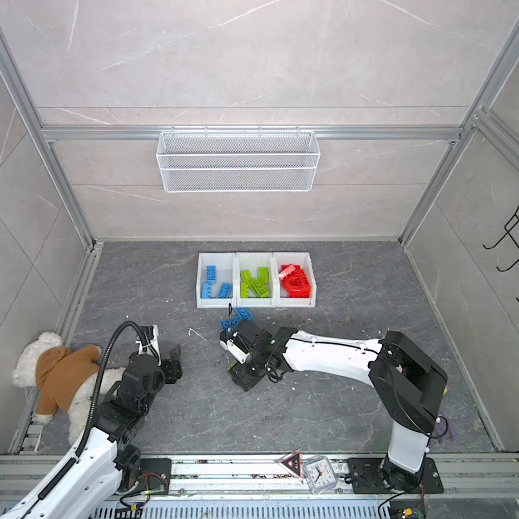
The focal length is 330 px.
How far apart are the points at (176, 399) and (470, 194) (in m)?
1.007
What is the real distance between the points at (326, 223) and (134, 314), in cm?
74.0
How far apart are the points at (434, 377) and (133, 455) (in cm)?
56.6
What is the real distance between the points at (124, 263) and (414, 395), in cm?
96.5
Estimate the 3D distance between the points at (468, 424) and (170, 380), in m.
0.748
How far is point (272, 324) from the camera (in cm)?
100.9
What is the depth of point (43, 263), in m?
0.978
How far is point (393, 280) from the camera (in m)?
1.121
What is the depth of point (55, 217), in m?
1.057
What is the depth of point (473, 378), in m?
0.947
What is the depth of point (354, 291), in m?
1.093
